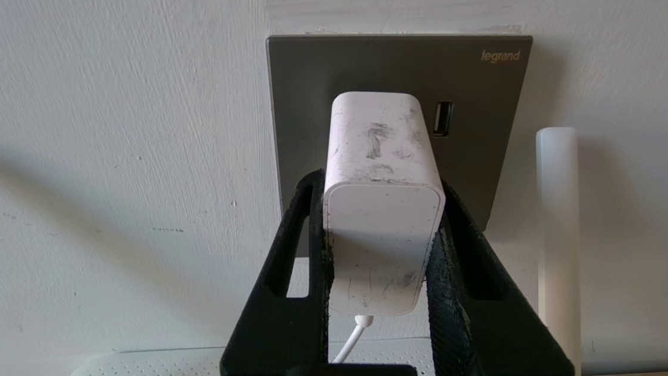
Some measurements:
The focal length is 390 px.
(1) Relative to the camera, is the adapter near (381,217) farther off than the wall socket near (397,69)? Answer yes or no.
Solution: No
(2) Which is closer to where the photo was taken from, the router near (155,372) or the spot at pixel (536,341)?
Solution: spot at pixel (536,341)
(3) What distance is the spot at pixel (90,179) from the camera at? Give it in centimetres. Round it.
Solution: 16
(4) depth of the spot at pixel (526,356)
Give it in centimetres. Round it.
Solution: 7
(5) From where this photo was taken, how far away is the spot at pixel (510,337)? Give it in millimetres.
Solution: 70
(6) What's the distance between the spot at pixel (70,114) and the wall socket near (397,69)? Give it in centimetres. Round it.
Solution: 12
